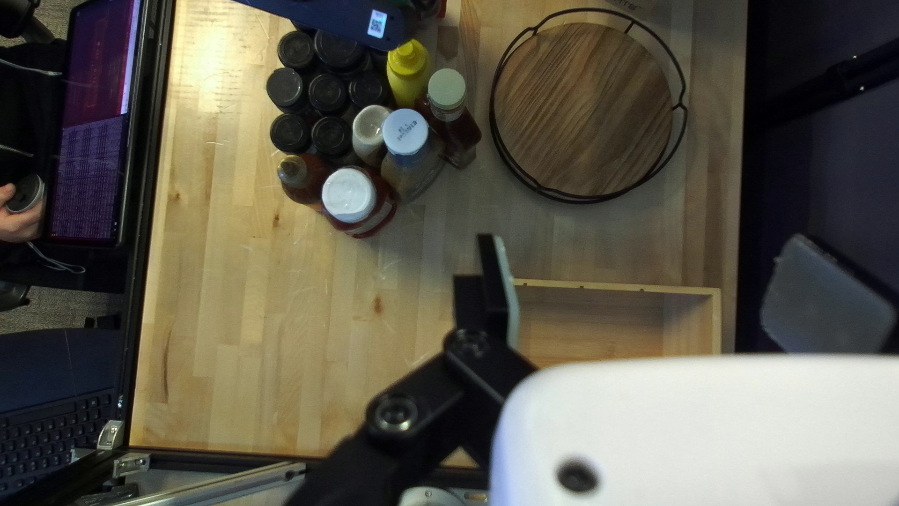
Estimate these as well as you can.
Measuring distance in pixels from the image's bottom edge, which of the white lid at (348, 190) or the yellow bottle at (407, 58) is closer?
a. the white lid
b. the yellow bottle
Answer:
a
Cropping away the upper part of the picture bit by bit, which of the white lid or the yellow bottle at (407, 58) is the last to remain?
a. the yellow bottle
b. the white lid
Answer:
b
